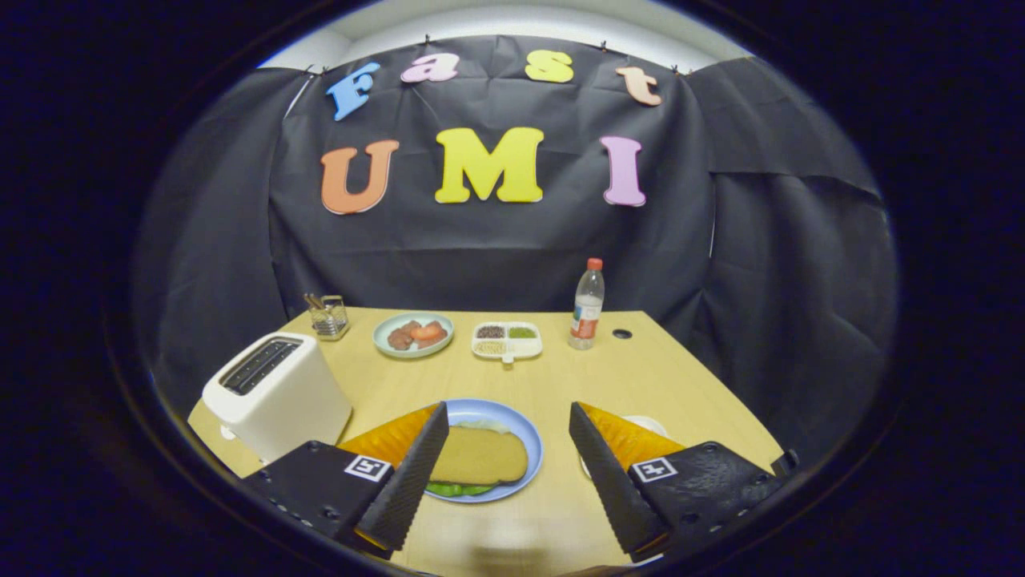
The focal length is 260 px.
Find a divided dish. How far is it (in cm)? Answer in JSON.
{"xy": [508, 339], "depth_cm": 60.8}
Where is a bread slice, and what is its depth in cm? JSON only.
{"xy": [480, 456], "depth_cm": 26.0}
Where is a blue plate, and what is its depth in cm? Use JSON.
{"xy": [524, 429], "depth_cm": 32.3}
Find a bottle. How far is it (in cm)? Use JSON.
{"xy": [588, 305], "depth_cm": 55.3}
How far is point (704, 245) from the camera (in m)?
0.834
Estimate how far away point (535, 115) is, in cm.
68.8
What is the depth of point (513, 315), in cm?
77.4
